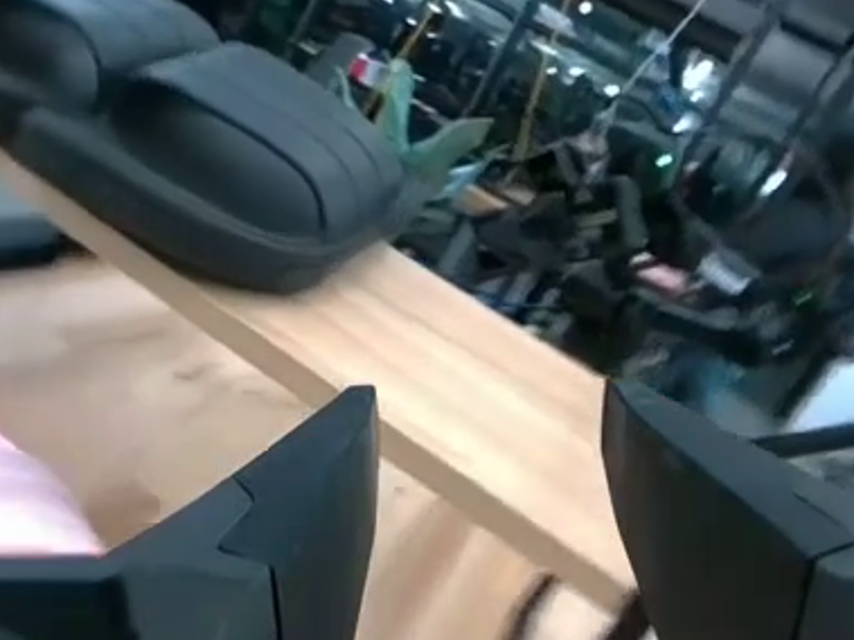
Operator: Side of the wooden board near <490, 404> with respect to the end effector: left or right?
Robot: right
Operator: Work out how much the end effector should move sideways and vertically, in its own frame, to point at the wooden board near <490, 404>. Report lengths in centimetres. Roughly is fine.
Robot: right by 2 centimetres, down by 9 centimetres
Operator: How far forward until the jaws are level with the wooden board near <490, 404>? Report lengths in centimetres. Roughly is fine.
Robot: 16 centimetres
